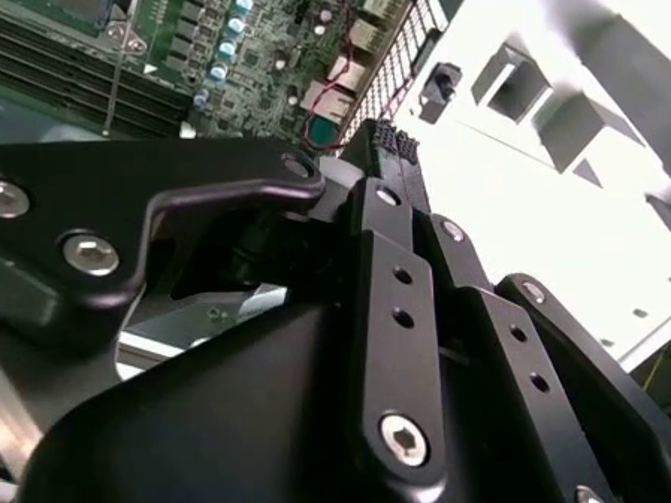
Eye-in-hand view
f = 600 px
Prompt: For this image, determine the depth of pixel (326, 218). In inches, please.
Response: Looking through the camera, pixel (326, 218) is about 4.8 in away.

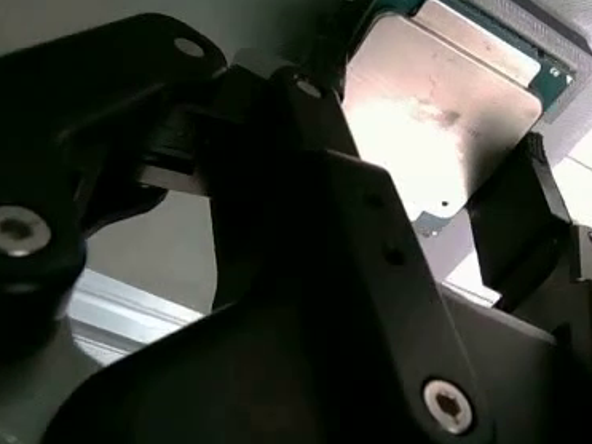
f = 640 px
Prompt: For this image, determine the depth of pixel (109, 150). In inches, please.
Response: Looking through the camera, pixel (109, 150) is about 3.8 in away.

